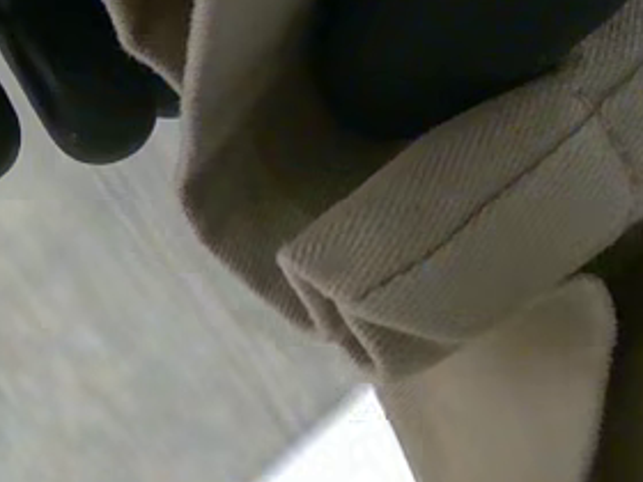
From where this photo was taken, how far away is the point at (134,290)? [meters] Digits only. 0.694
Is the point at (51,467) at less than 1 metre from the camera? Yes.
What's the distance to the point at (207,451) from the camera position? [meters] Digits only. 0.724
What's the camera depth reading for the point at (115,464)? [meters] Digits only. 0.693
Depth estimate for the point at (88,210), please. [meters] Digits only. 0.676
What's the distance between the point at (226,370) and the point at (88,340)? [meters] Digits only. 0.115
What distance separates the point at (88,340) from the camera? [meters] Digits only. 0.681
